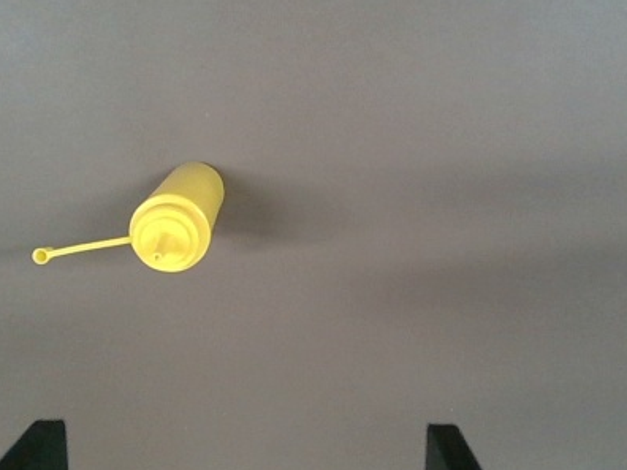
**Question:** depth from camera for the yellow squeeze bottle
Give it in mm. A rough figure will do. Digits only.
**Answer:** 349

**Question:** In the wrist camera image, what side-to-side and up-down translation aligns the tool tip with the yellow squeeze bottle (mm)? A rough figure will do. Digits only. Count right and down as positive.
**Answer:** -55, -34

